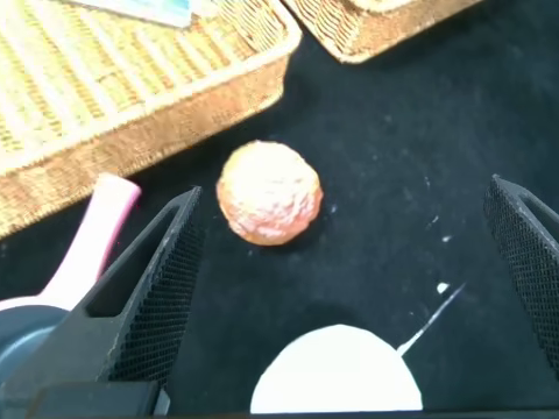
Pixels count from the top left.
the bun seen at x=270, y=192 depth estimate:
25cm.
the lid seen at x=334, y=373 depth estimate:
23cm.
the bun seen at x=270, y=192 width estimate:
7cm.
